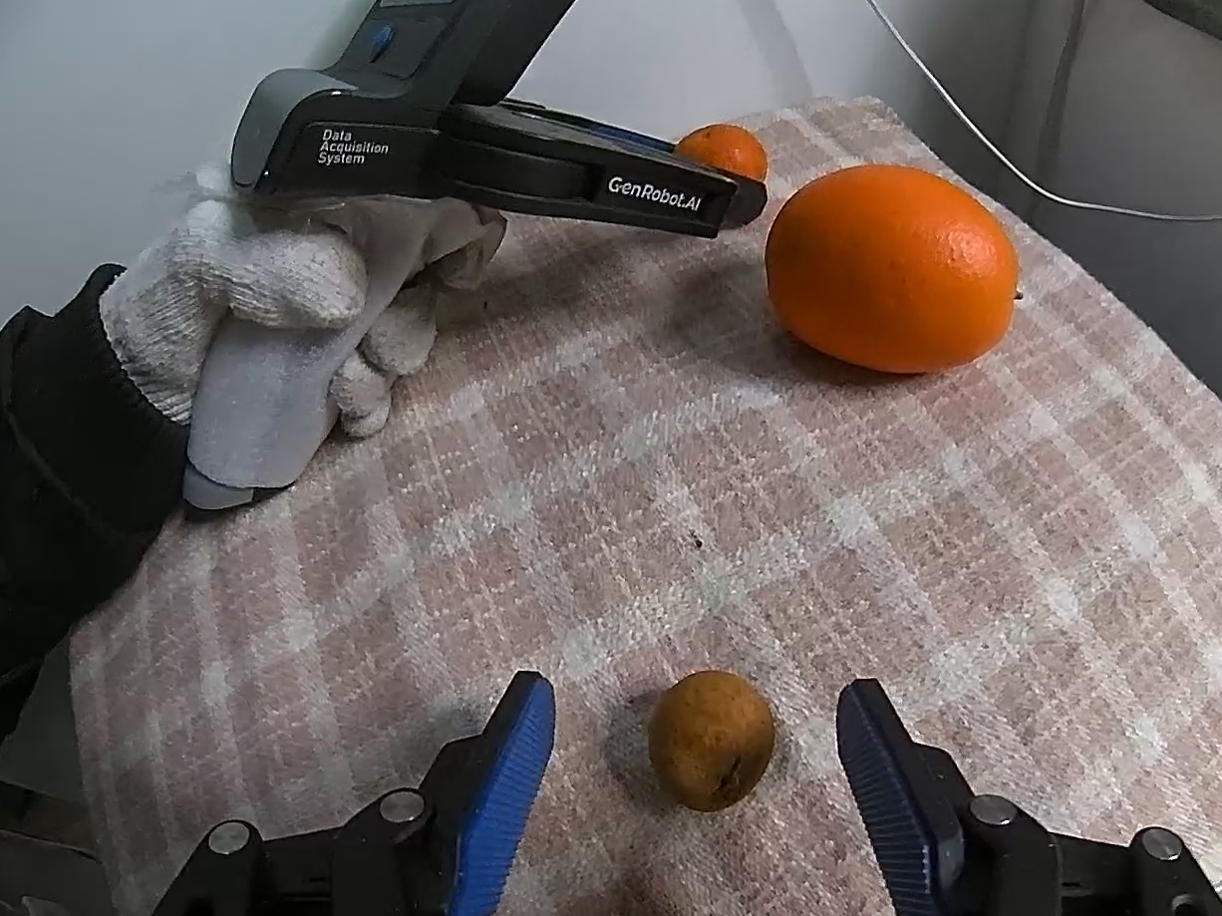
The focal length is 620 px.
In this image, is the small brownish-yellow fruit narrower than 4.7 centimeters? (Y/N) -> Y.
Please tell me whether the small brownish-yellow fruit or the large orange is farther from the camera. -> Of the small brownish-yellow fruit and the large orange, the camera is farther from the large orange.
